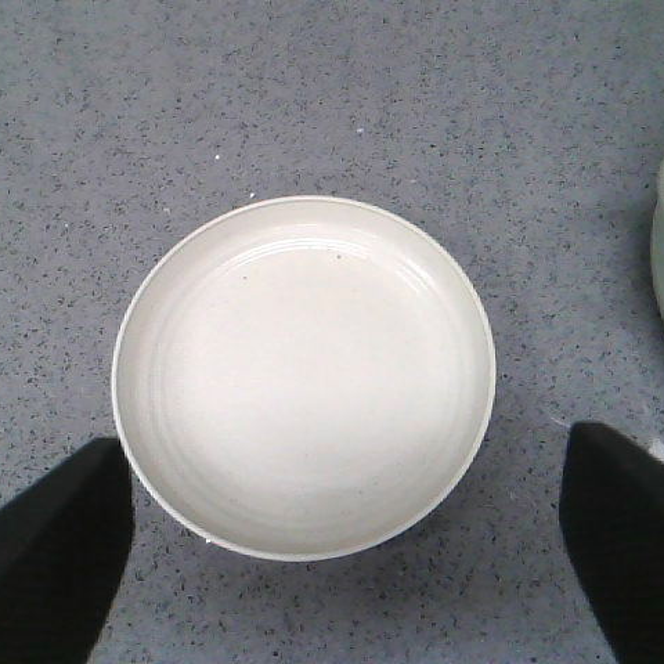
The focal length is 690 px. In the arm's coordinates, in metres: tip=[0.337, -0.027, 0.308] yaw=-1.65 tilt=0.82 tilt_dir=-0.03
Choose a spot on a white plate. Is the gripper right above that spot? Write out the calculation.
White plate: at (303, 374)
Going straight down, the gripper lands at: (356, 574)
Offset right in the picture ≈ -0.028 m
Offset up in the picture ≈ 0.098 m
Picture right, in the arm's axes = (cos(yaw), sin(yaw)) = (cos(-1.65), sin(-1.65)) = (-0.079, -0.997)
Picture up, in the arm's axes = (-sin(yaw), cos(yaw)) = (0.997, -0.079)
Move = offset right × picture right + offset up × picture up = -0.028 × (-0.079, -0.997) + 0.098 × (0.997, -0.079) = (0.100, 0.020) m
Goal = tip + move = (0.337, -0.027) + (0.100, 0.020) = (0.437, -0.007) m
Length of the move = √(0.100² + 0.020²) = 0.102 m
Lined up (within 0.02 m)? 0.102 ≥ 0.02, so no
